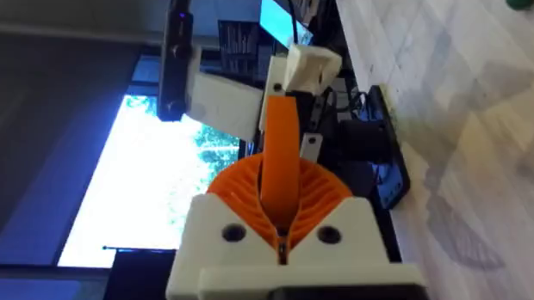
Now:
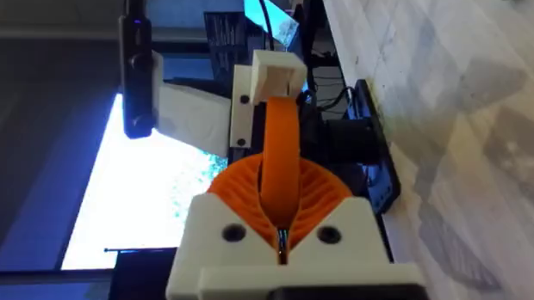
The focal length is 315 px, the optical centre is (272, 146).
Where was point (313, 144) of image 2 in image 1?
[329, 142]
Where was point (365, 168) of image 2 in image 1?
[376, 166]
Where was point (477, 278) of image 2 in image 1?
[482, 259]
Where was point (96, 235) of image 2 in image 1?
[95, 233]
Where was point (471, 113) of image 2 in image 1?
[483, 111]
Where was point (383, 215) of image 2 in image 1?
[391, 210]
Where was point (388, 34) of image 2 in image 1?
[404, 43]
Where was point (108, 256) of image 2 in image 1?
[105, 255]
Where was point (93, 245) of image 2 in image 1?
[91, 243]
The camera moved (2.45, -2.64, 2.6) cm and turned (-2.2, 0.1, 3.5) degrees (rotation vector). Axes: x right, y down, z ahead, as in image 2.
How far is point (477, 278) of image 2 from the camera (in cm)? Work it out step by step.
Same point in image 1: (482, 259)
Lens distortion: small
Without the rotation = (482, 259) rotated by (2.2, -0.1, -3.5) degrees = (485, 233)
Parallax in y = 233 - 278 = -45 px
Pixels from centre = 233 - 146 = 87 px
Depth = (focal length · move down - pixels from centre · move ahead) / parallax = (315 · (-2.64) - 87 · 2.6) / (-45) = (-831.6 - 226.2) / (-45) = -1057.8 / (-45) = 23.5 cm
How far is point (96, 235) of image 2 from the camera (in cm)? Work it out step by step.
Same point in image 1: (95, 233)
Lens distortion: small
Without the rotation = (95, 233) rotated by (2.2, -0.1, -3.5) degrees = (101, 231)
Parallax in x = 101 - 96 = 5 px, too small to triangulate
Estimated depth ≈ 244.0 cm
